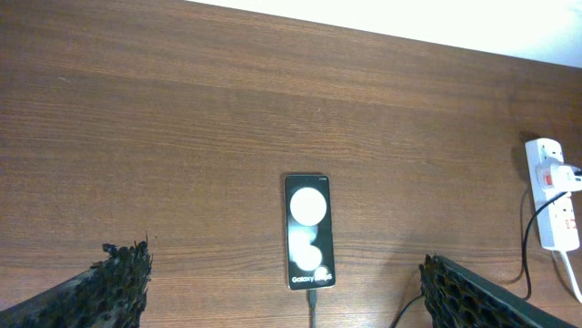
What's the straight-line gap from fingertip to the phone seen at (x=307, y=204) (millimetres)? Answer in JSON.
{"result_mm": 356}
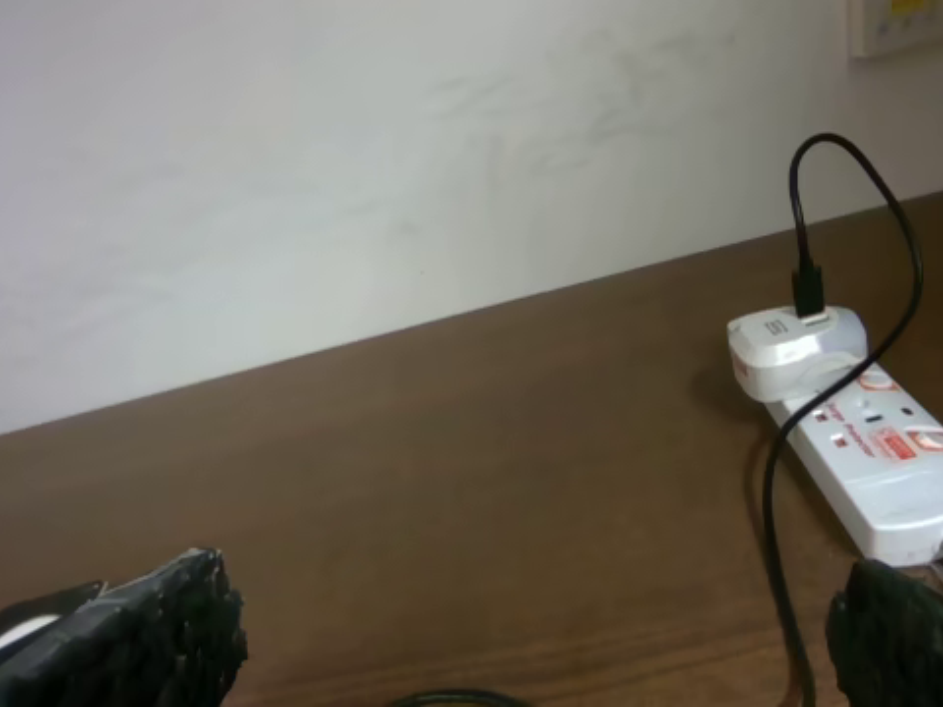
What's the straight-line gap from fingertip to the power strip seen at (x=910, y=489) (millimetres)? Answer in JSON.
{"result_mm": 247}
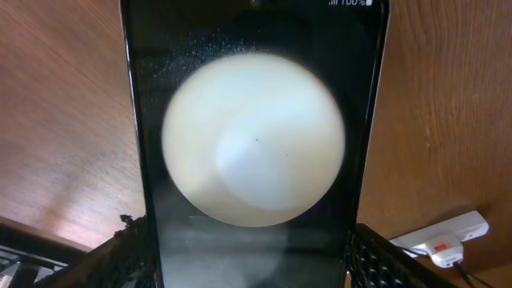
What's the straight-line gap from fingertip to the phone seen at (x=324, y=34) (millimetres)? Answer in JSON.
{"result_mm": 71}
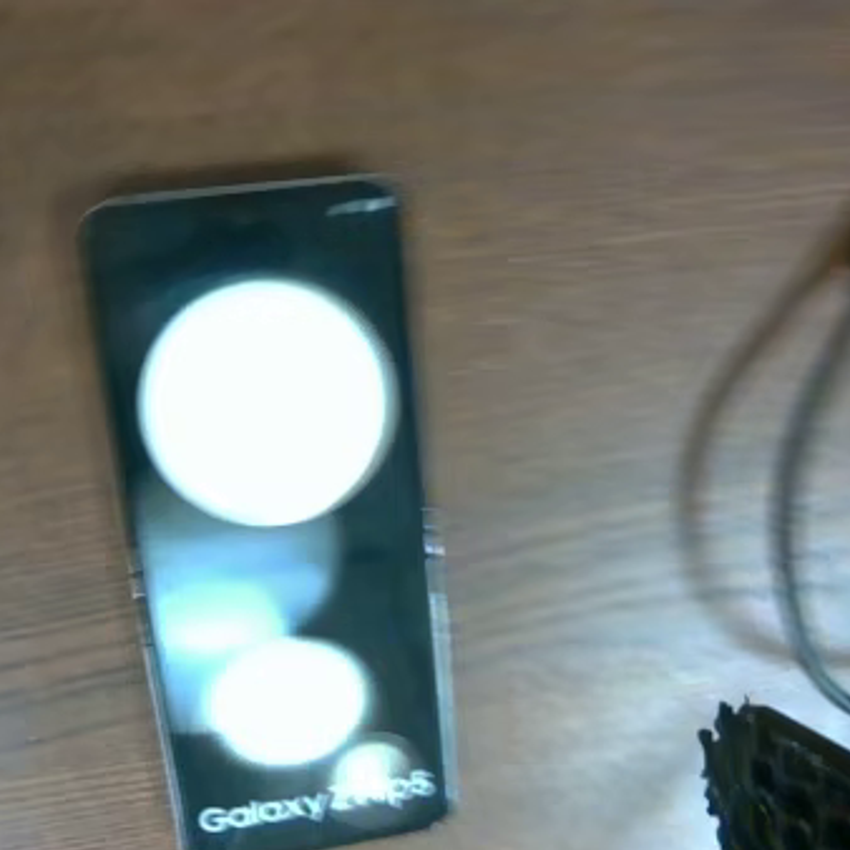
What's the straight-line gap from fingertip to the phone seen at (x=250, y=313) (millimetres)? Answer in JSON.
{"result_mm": 108}
